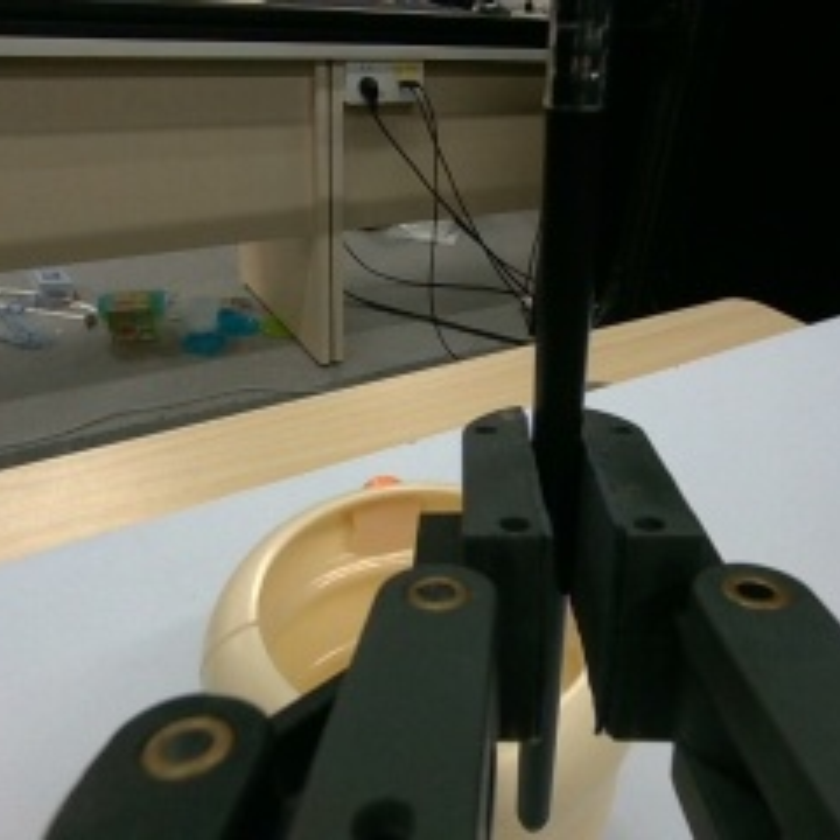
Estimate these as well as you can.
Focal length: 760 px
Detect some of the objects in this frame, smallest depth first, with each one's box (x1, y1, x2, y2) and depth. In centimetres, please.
- beige plastic cup: [203, 483, 626, 840], 20.2 cm
- white power outlet: [343, 63, 424, 105], 153.0 cm
- green plastic container: [98, 290, 168, 343], 181.5 cm
- blue plastic object: [182, 332, 228, 357], 187.1 cm
- blue plastic object: [217, 308, 259, 336], 193.6 cm

